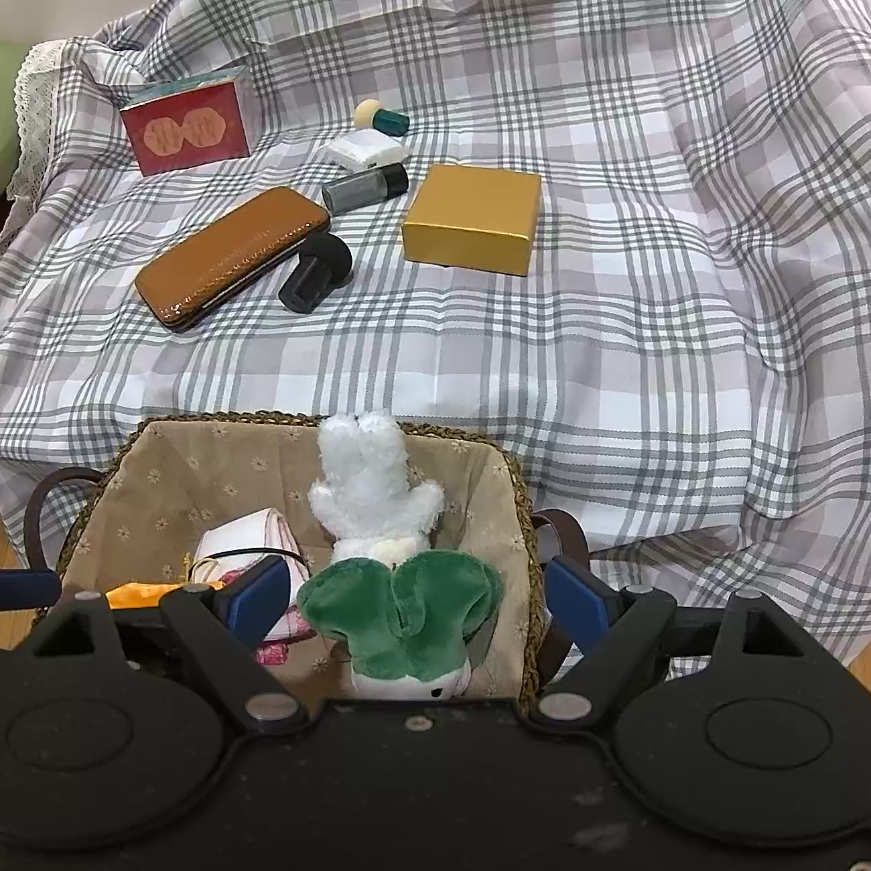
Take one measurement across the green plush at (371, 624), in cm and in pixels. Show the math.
Physical size ≈ 7.5 cm
Edges: (309, 624), (482, 624)
Size in the image = 482 - 309 = 173 px
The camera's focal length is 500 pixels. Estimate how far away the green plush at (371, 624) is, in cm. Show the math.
Depth = focal length · physical size / size in the image = 500 · 7.5 / 173 = 21.7 cm
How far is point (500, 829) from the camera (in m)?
0.038
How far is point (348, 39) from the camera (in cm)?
38.9
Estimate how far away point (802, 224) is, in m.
0.239
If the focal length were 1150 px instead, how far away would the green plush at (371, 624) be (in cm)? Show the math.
Depth = focal length · physical size / size in the image = 1150 · 7.5 / 173 = 49.9 cm
